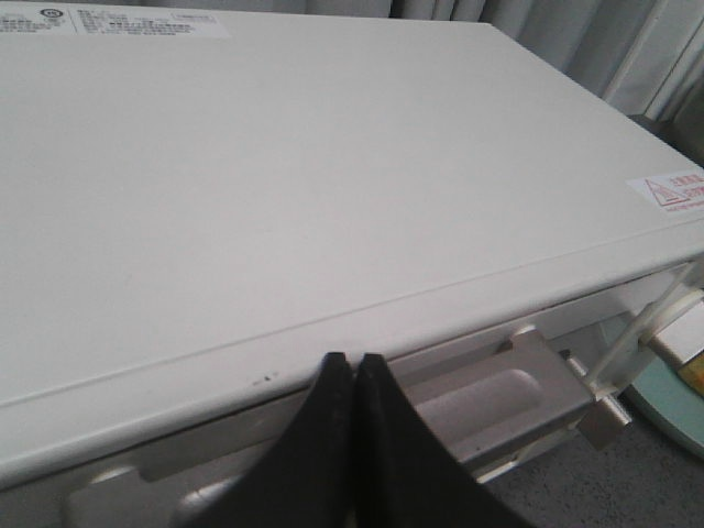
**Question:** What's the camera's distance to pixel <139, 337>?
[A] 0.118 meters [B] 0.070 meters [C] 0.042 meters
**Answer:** A

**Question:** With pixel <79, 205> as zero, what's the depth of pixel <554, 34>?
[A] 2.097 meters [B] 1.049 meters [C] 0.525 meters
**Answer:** C

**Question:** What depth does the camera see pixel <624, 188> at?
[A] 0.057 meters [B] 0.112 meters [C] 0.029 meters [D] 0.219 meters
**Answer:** D

